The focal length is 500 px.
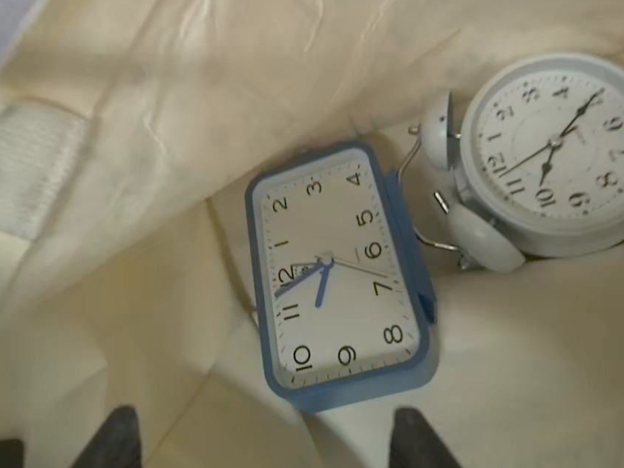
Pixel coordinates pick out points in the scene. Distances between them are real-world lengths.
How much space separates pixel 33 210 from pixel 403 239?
0.735 ft

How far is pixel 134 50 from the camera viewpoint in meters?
0.14

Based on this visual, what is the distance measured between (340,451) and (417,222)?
0.14 metres

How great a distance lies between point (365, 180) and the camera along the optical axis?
0.33 m

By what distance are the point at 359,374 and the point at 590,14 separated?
0.23 metres

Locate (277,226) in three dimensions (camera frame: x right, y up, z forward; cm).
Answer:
(-2.5, 0.7, 34.3)

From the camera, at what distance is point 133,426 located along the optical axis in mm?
95

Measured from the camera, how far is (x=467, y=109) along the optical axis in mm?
323

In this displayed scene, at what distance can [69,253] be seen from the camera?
15.9 centimetres

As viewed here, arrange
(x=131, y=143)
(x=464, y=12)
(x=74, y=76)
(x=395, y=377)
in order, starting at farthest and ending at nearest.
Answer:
1. (x=395, y=377)
2. (x=464, y=12)
3. (x=131, y=143)
4. (x=74, y=76)

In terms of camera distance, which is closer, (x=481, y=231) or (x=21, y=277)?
(x=21, y=277)

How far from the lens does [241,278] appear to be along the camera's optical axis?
0.37 meters

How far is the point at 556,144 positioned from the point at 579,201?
0.107ft

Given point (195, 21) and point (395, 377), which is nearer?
point (195, 21)

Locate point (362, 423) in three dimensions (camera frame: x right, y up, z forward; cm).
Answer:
(2.7, -9.9, 30.9)

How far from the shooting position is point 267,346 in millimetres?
320

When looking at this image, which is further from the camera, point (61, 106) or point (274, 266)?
point (274, 266)

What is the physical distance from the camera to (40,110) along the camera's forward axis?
128 mm

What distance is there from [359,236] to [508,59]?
0.448 feet

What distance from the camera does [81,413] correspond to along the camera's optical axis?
22.3cm

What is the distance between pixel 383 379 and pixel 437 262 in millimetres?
86

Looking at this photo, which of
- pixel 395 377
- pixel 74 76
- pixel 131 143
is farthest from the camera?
pixel 395 377

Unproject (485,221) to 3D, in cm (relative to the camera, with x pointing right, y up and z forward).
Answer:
(10.5, 1.0, 32.0)
